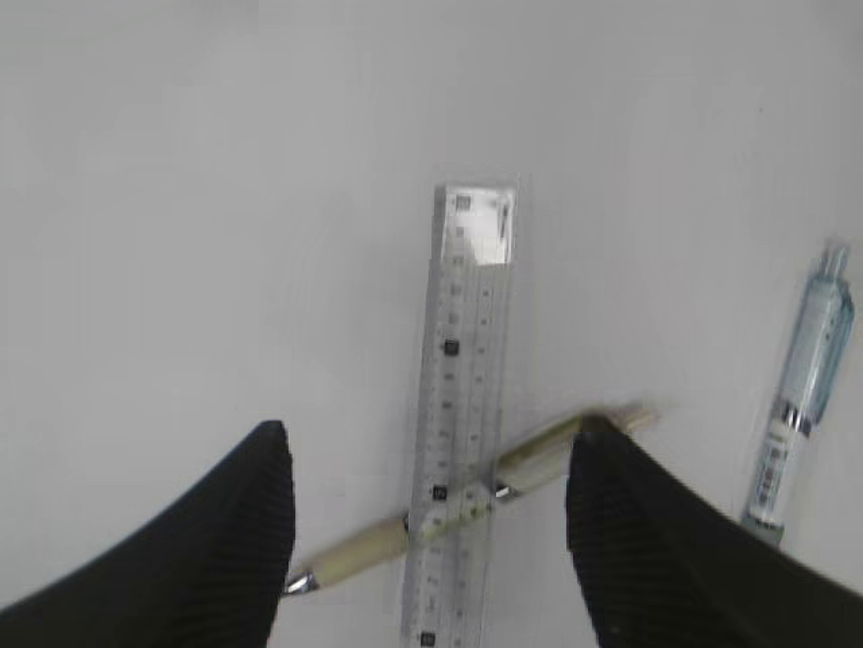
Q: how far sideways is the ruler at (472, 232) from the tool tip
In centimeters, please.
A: Right by 1.8 centimeters.
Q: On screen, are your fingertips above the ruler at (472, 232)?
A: No.
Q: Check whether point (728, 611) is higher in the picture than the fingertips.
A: No.
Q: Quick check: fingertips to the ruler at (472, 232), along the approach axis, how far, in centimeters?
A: 12.3 centimeters.
